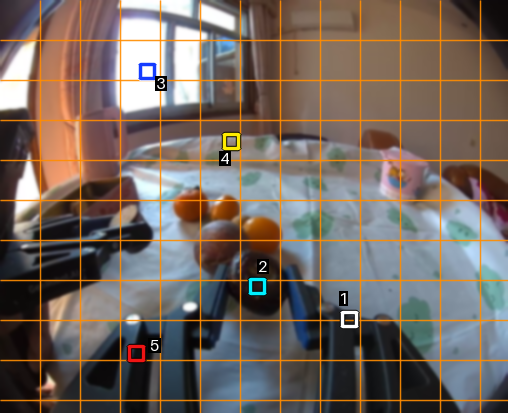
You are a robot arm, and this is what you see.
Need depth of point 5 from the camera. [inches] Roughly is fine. Roughly 2 in.
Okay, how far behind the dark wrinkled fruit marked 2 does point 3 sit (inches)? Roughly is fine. Roughly 36 in.
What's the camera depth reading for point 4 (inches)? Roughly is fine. Roughly 18 in.
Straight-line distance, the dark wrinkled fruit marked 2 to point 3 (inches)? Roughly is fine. Roughly 68 in.
